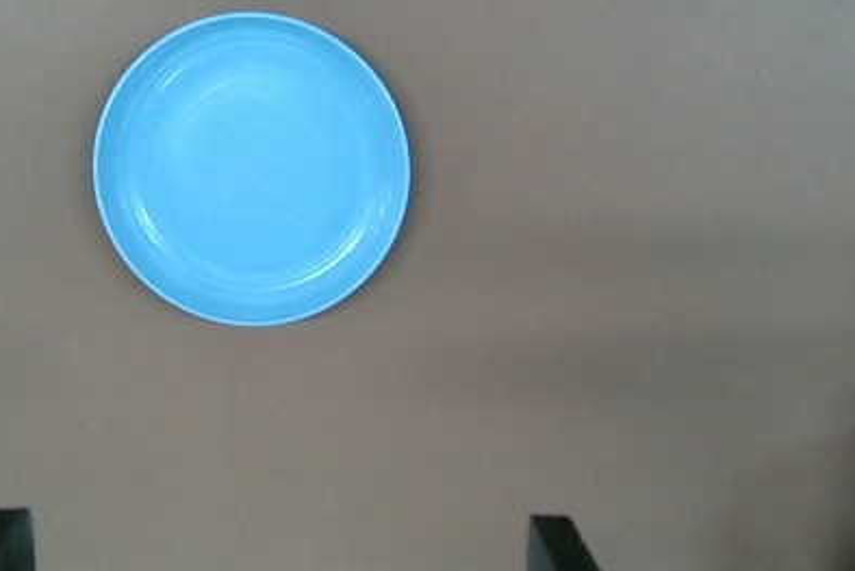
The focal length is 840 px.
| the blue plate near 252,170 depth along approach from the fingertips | 39 centimetres |
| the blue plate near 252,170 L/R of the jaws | left |
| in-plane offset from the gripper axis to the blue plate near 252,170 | 4 centimetres left, 5 centimetres up |
